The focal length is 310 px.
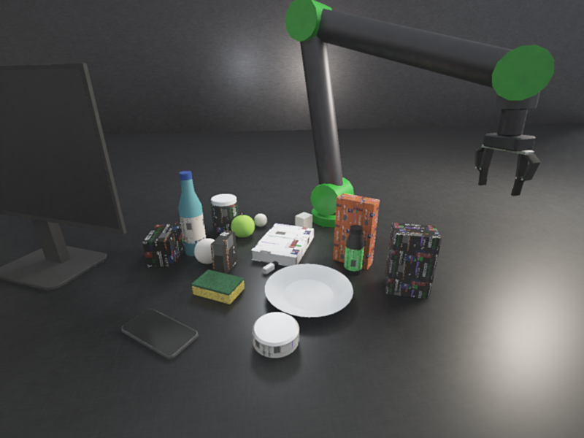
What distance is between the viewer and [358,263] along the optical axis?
2.501 feet

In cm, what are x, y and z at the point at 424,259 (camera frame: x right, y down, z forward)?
(28.0, 8.6, 65.6)

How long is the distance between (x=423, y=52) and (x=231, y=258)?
0.687 m

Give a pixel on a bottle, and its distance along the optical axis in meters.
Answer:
(354, 251), 0.748 meters

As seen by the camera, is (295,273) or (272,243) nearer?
(295,273)

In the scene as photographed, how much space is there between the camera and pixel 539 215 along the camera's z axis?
112.8 centimetres

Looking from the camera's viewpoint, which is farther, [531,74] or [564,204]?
[564,204]

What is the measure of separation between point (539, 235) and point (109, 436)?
1195 mm

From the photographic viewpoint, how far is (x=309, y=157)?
6.716ft

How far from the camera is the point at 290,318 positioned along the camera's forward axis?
0.584m

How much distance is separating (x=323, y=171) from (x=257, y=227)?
0.942ft

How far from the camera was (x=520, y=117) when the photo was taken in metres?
0.697

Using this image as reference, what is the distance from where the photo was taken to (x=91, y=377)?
1.666ft

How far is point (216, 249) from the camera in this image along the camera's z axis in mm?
746

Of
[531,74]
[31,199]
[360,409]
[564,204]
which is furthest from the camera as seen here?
[564,204]

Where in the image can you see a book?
(283, 244)

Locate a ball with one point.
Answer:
(204, 251)

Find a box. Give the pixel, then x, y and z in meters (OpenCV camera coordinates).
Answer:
[163, 244], at (-0.327, 0.066, 0.793)

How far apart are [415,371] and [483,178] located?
560 millimetres

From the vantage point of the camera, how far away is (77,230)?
1.025 meters

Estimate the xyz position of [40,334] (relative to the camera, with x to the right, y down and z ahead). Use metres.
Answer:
(-0.482, 0.222, 0.596)
